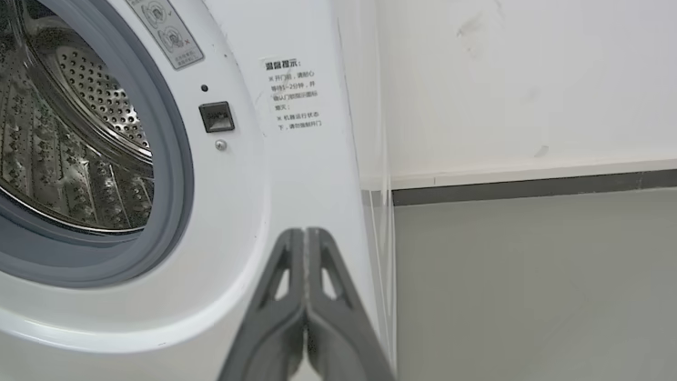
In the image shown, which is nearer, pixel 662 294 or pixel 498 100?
pixel 662 294

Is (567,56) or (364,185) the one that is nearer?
(364,185)

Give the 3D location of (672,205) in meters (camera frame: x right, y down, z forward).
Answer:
(0.629, 0.028, 0.889)

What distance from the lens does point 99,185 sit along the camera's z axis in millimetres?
716

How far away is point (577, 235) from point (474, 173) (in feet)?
0.75

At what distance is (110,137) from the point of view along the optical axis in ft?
2.62

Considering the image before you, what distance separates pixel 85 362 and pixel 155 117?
1.121 feet

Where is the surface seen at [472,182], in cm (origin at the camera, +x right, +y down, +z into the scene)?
(27.9, -1.7, 97.9)

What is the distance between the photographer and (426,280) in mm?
823

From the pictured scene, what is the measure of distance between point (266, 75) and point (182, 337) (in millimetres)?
295

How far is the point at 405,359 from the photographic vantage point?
684 millimetres

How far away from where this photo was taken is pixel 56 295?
18.08 inches

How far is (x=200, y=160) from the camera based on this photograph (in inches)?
13.66

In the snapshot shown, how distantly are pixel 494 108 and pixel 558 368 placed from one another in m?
0.48

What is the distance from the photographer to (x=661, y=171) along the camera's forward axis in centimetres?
91.6

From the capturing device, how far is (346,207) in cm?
33.4

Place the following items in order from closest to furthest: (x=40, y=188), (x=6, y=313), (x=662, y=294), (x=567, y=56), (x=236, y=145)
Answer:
(x=236, y=145) < (x=6, y=313) < (x=40, y=188) < (x=662, y=294) < (x=567, y=56)

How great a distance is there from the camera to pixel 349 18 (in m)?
0.33

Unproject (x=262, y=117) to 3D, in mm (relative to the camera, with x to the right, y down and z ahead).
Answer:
(-52, -49, 299)

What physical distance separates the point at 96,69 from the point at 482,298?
75.6 centimetres

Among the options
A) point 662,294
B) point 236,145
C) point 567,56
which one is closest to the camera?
point 236,145

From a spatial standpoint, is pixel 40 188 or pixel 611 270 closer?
pixel 40 188

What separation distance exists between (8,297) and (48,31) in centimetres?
45.9
